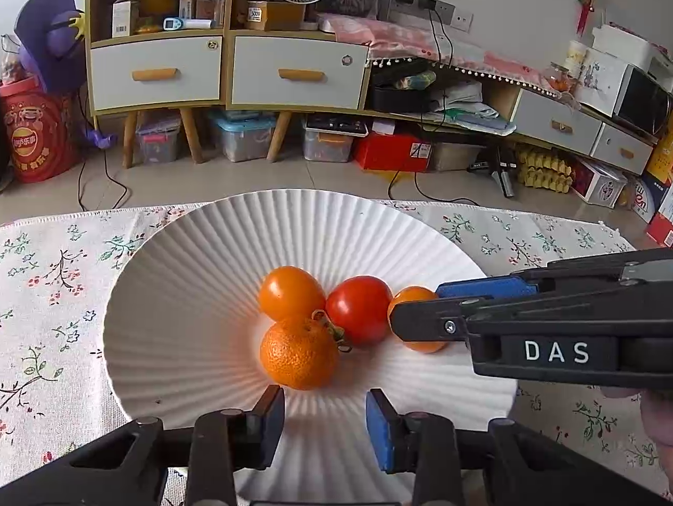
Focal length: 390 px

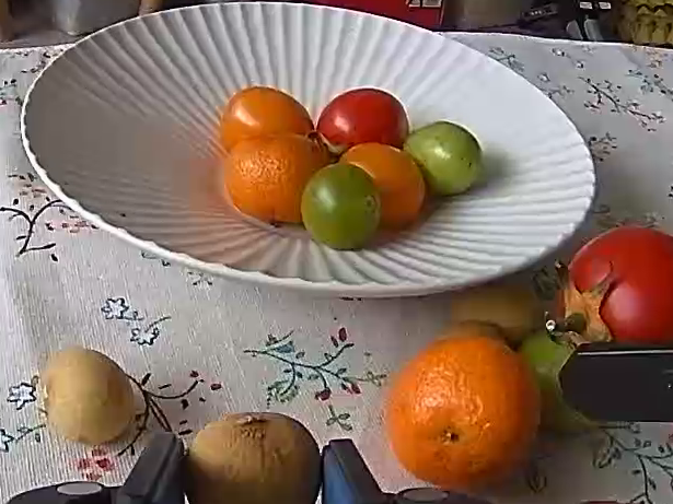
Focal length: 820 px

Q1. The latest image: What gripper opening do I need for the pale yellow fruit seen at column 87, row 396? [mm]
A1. 28 mm

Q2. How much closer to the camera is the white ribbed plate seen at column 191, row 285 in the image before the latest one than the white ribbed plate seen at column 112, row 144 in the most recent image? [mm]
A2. 87 mm

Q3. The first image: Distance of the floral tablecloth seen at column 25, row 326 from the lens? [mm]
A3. 196 mm

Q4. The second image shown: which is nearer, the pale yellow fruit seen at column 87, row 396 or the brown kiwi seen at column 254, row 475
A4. the brown kiwi

